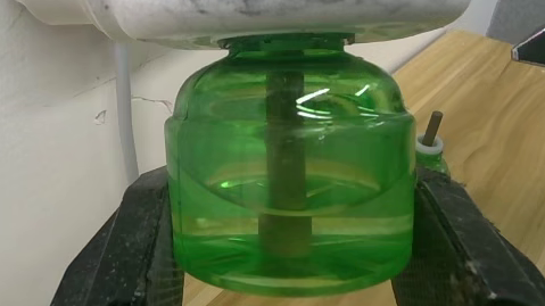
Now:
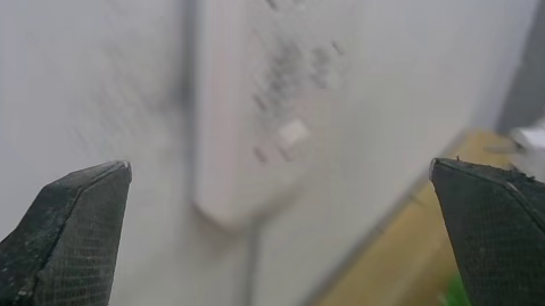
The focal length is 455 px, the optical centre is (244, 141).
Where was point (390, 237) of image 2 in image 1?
hidden
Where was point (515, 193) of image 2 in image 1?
on the gripper
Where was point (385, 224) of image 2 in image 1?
hidden
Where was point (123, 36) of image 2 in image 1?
out of view
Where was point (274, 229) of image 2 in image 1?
[157, 61]
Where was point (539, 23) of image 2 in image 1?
out of view
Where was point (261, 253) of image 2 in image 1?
[141, 89]
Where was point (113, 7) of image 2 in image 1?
out of view
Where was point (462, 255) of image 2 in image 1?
on the gripper
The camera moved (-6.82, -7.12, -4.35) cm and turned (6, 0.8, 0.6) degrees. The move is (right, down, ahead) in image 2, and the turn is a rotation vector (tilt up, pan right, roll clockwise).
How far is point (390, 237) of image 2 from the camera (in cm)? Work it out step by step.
In image 1: hidden, so can't triangulate
Depth by eye ≈ 46.2 cm
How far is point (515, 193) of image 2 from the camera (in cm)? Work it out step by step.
In image 1: it moves with the camera, so can't triangulate
Depth by eye ≈ 7.4 cm
